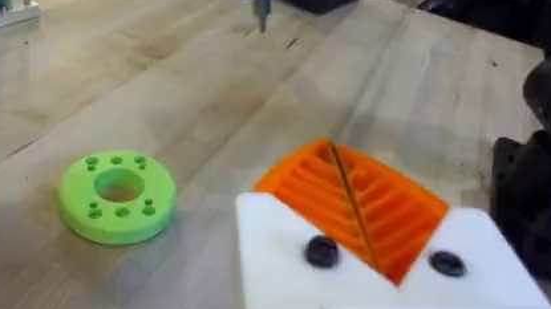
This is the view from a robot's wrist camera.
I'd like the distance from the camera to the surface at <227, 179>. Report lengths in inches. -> I'd estimate 16.8 in.
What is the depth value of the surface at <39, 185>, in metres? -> About 0.364 m.
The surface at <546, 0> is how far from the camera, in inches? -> I'd estimate 72.5 in.
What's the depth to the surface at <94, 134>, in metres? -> Around 0.428 m.
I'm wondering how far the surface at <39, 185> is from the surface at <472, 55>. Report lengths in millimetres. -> I'd say 697 mm.
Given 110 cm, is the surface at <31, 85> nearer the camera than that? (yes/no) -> yes
